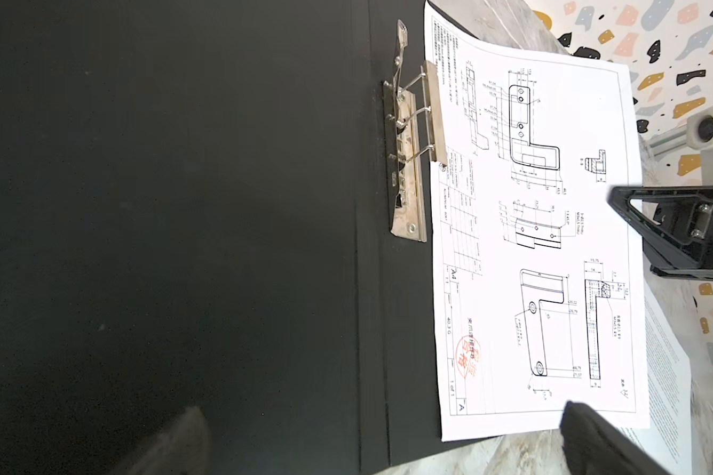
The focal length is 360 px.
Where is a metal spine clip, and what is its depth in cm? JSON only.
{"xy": [404, 147], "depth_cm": 22.1}
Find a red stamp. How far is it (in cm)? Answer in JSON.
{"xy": [468, 349], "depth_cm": 21.2}
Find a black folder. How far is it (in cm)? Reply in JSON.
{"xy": [141, 250], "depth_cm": 11.8}
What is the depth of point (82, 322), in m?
0.104
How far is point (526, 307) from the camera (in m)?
0.263
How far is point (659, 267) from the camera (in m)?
0.311
